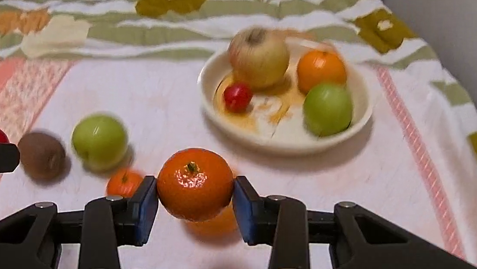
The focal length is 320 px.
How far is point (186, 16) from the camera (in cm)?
94.5
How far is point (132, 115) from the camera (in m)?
0.371
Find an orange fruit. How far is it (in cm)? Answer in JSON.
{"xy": [196, 179], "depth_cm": 12.8}
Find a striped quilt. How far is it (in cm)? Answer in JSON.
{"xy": [143, 15], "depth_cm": 100.1}
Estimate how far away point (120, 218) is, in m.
0.097
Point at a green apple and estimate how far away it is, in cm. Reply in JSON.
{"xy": [328, 107], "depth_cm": 29.1}
